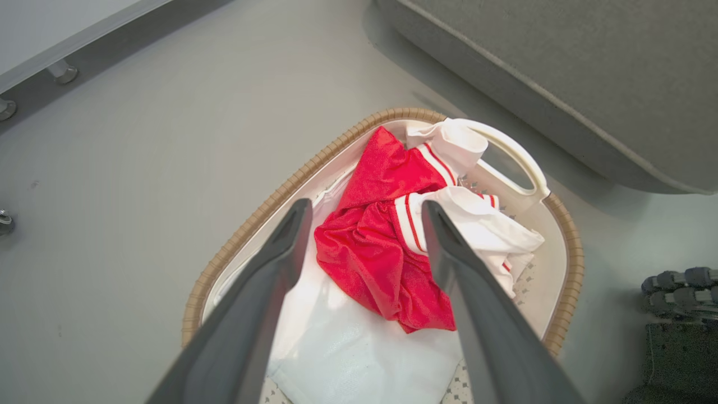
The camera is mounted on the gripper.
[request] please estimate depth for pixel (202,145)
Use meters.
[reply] 0.379 m.
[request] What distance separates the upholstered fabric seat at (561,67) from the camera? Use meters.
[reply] 0.280 m.
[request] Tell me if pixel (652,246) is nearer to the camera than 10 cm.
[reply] Nope.
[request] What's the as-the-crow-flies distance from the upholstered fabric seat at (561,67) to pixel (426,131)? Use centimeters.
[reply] 17.0 cm.
